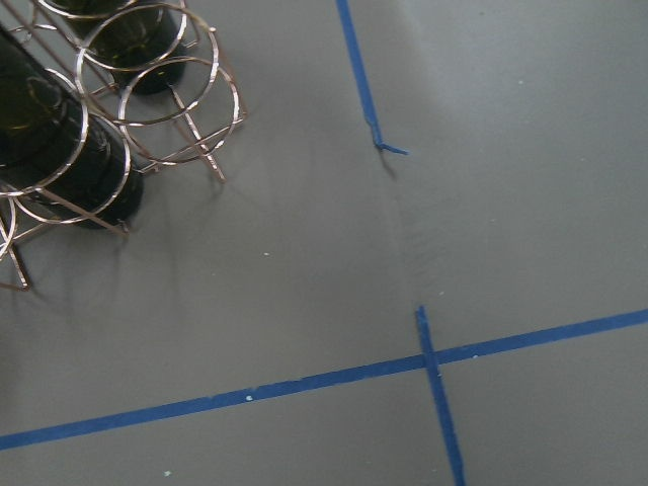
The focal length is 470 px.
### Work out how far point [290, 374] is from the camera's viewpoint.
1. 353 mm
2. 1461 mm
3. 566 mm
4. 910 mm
1. 353 mm

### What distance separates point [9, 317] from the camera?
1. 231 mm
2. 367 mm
2. 367 mm

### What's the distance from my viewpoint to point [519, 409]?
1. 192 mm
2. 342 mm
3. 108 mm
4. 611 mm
2. 342 mm

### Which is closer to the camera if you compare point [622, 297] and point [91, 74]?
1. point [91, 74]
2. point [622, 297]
2. point [622, 297]

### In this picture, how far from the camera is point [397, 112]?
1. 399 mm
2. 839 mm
1. 399 mm

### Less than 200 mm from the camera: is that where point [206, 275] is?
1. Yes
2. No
2. No

